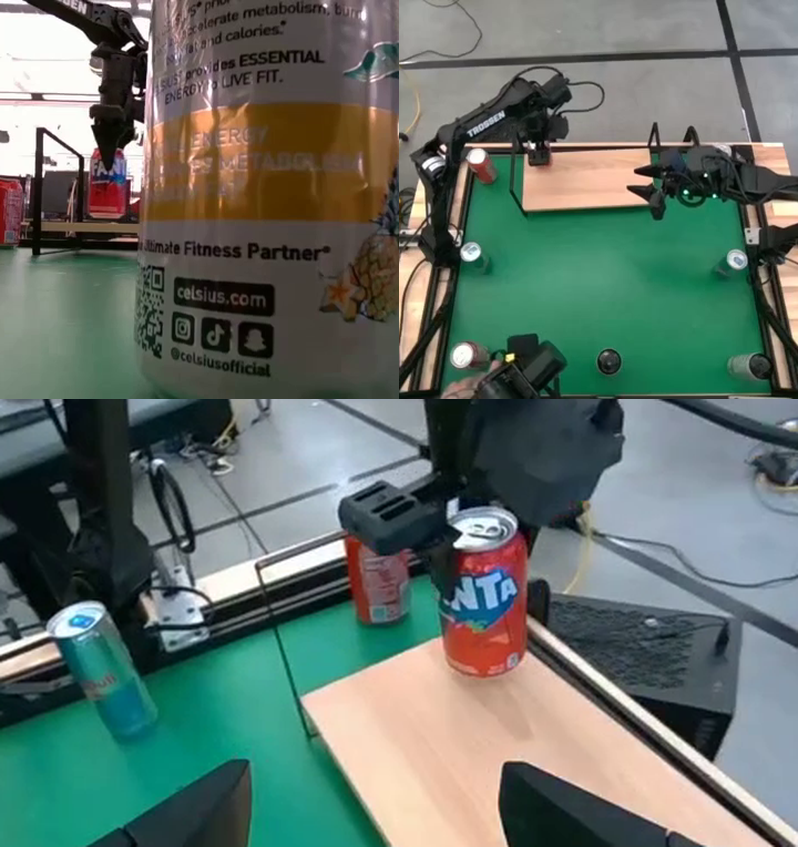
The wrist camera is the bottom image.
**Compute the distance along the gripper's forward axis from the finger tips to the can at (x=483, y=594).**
Approximately 30 cm.

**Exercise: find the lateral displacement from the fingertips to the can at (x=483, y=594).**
Right: 10 cm.

